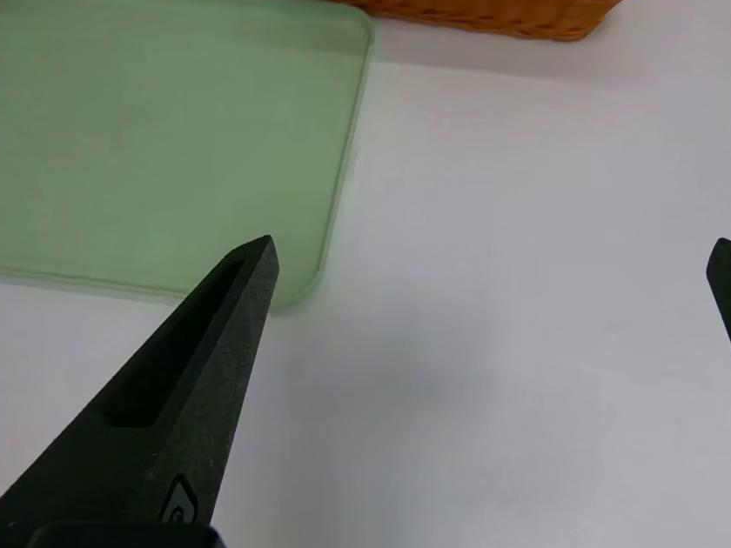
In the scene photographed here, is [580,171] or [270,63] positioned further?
[270,63]

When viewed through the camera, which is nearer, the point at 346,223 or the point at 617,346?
the point at 617,346

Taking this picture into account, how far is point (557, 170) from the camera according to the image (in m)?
0.407

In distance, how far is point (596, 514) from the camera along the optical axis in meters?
0.320

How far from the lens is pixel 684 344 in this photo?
34.9cm

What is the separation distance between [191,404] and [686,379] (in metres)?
0.352

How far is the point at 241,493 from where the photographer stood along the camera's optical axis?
351mm

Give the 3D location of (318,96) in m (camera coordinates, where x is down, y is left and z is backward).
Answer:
(-0.139, 0.035, -0.451)

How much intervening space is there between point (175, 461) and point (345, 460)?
28.8cm

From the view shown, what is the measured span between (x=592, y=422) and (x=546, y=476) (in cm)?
4.5

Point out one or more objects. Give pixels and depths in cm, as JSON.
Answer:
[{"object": "orange basket", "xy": [490, 1], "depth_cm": 42.1}]

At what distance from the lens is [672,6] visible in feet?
1.487

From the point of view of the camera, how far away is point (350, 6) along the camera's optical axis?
470 mm

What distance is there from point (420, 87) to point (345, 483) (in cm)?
29.9

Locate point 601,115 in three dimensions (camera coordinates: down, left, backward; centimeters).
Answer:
(-12.4, -18.4, -42.1)

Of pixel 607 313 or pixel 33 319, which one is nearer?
pixel 607 313

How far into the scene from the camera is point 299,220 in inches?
16.24

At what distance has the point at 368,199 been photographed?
1.361 feet
